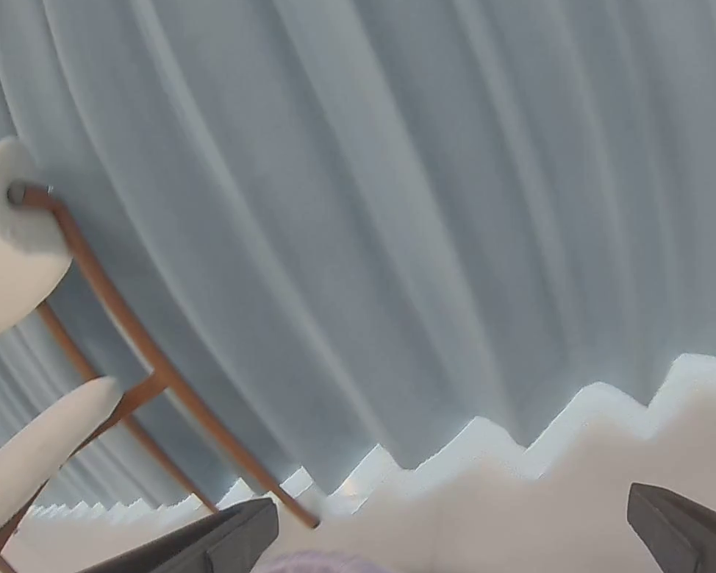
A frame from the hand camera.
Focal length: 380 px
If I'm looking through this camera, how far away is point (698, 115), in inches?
12 inches
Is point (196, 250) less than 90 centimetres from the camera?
Yep
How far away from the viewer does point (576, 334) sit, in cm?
52 centimetres
